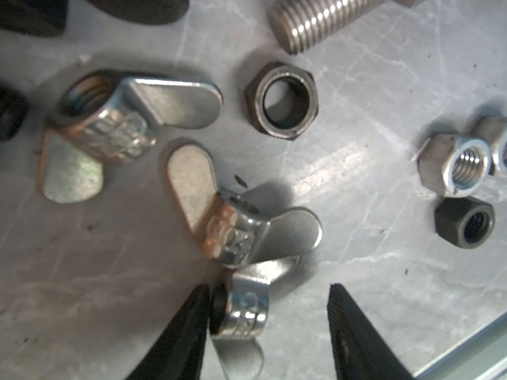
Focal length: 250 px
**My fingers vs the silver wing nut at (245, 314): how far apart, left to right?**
0.008 m left

